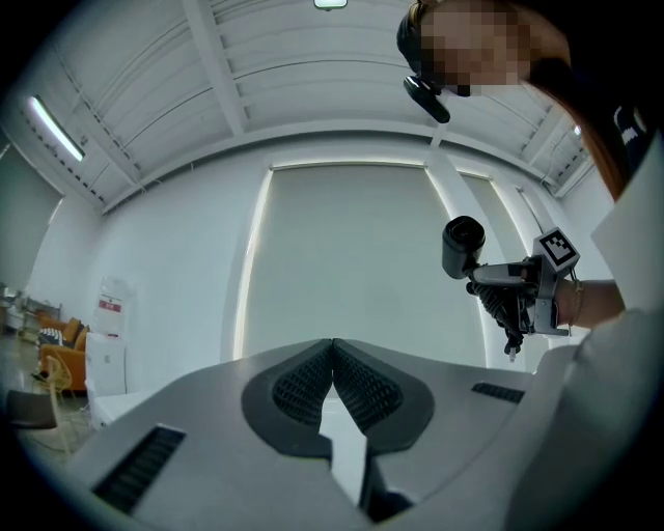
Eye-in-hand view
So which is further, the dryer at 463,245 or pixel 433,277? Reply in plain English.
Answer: Pixel 433,277 is more distant.
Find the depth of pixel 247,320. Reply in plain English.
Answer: Roughly 88.6 cm.
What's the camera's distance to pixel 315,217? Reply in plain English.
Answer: I'd say 119.2 cm.
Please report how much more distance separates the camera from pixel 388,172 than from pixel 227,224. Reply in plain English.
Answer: Around 42.2 cm, I think.
